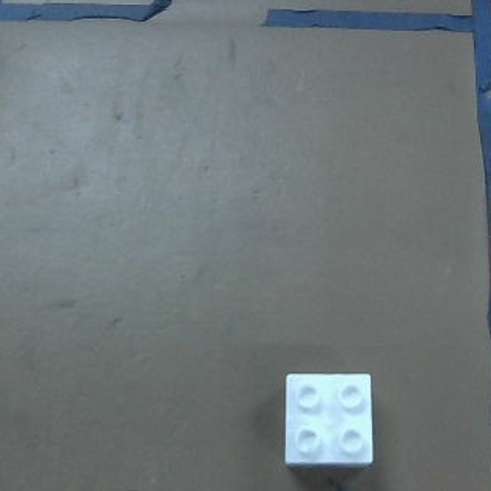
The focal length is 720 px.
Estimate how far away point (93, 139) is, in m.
0.325
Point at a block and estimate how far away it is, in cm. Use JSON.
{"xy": [328, 405], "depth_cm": 26.4}
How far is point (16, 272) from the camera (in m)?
0.304
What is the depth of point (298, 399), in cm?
26.3
